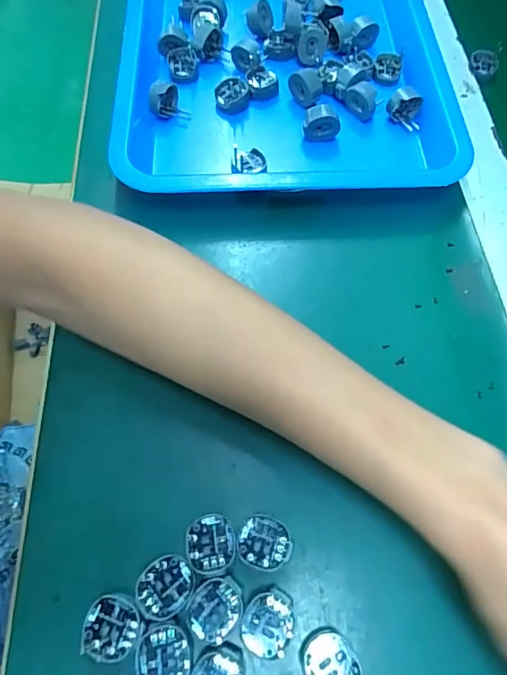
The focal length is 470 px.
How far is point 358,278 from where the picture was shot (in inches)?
12.85

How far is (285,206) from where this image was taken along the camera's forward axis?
0.35m

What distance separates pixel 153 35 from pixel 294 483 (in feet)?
1.32

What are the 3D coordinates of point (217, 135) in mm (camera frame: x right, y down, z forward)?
(-29, -170, 386)

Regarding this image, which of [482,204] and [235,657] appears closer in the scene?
[235,657]

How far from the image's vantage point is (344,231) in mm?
340

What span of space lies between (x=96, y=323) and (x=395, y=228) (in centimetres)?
22.0

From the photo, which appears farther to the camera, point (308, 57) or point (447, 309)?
point (308, 57)

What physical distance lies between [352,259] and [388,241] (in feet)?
0.10

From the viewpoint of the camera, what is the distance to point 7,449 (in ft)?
1.53

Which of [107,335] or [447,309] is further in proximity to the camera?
[447,309]

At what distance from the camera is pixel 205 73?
400 mm

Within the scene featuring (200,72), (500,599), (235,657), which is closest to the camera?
(500,599)

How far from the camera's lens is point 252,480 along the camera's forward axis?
0.28 meters

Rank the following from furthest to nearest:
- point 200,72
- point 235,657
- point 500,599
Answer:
point 200,72 > point 235,657 > point 500,599

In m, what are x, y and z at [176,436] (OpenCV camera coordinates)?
(-0.044, 0.057, 0.285)

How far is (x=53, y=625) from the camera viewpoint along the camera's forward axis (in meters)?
0.25

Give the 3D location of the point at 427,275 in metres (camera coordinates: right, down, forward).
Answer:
(0.121, -0.044, 0.321)

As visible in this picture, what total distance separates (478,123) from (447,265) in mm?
159

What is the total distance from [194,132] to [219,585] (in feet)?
1.08

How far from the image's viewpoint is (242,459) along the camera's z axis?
28.0cm

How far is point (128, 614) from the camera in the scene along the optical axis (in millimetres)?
242

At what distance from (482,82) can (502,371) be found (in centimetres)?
29.8
